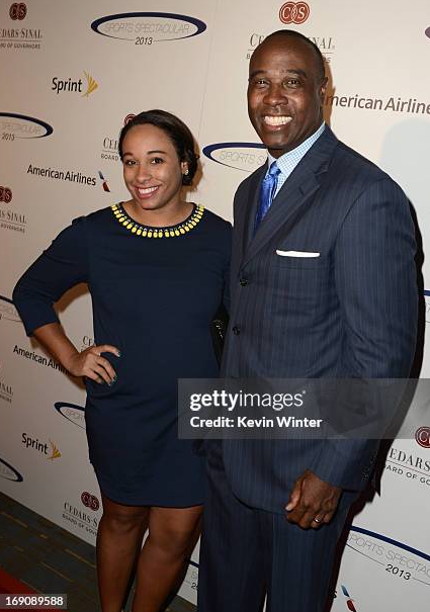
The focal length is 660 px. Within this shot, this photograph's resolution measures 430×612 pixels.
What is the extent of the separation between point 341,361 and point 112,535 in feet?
3.85

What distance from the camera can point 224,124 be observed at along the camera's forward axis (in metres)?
2.35

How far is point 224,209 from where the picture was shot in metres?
2.42

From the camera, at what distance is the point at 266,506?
5.61 ft

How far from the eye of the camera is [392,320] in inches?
55.8

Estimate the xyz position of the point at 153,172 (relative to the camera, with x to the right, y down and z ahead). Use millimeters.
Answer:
(-183, -396, 1960)

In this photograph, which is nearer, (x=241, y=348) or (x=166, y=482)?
(x=241, y=348)

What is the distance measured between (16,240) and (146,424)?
1458 mm

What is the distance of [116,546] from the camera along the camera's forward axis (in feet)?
7.54

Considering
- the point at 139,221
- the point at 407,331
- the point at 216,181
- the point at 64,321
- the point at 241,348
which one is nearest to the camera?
the point at 407,331

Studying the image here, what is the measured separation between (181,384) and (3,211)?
161 cm

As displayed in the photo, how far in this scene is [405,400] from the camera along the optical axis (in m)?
2.10

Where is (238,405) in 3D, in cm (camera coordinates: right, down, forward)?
(6, 27, 178)

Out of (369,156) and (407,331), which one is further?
(369,156)

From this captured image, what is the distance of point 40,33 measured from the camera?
286 cm

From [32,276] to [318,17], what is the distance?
123 centimetres

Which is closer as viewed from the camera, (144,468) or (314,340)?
(314,340)

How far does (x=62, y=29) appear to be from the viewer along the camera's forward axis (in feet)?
9.14

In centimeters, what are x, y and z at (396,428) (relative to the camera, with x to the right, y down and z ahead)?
(59, 40, 215)

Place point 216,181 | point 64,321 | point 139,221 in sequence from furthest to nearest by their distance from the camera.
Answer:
point 64,321
point 216,181
point 139,221

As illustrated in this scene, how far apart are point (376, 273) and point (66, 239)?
105 centimetres

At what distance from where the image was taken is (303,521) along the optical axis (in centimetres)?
158

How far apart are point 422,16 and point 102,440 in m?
1.59
